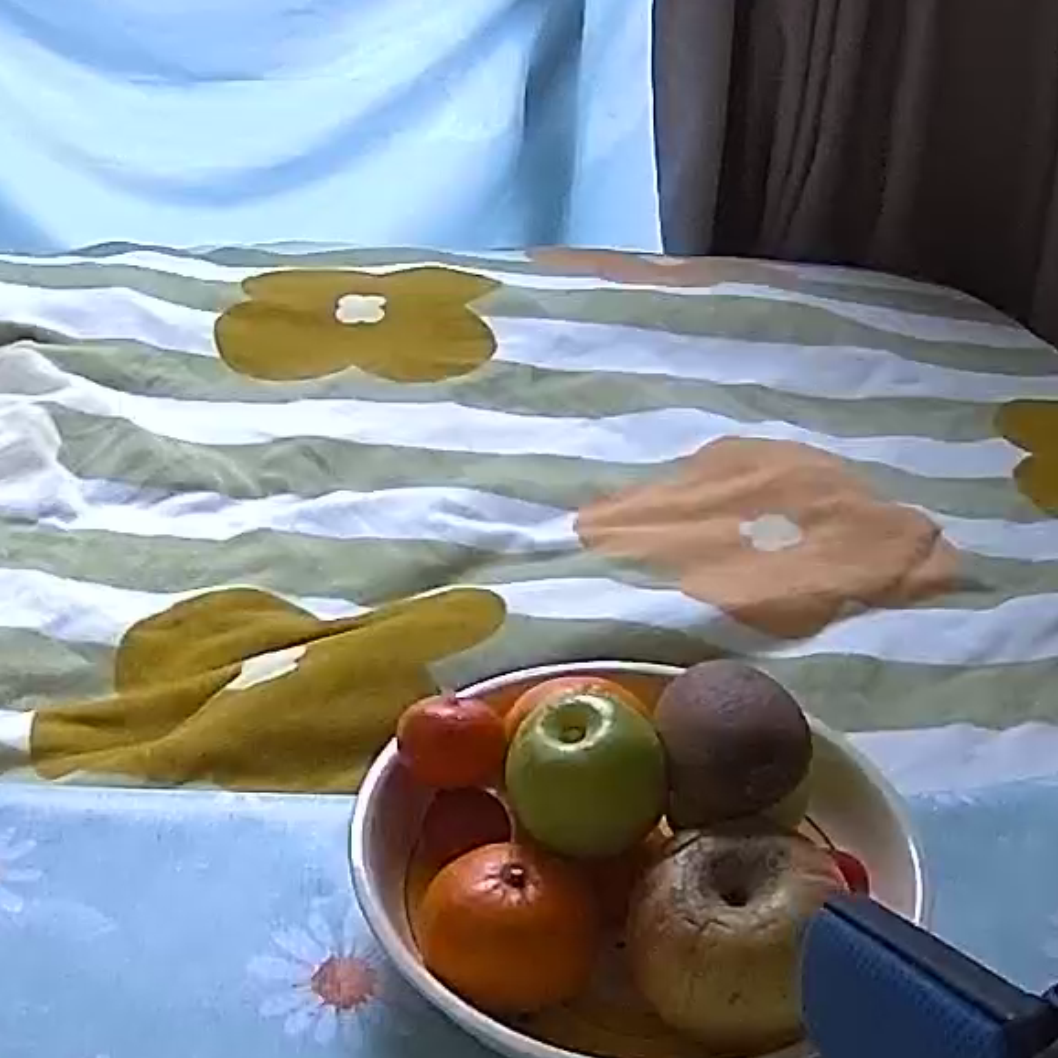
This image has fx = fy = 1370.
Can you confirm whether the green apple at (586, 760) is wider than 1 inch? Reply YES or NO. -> YES
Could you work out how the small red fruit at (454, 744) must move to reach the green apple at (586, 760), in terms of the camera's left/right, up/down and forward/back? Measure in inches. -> 1 inch right, 0 inches down, 2 inches back
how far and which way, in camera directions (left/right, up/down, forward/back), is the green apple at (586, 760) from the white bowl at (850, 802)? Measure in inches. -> 4 inches left, 1 inch up, 2 inches back
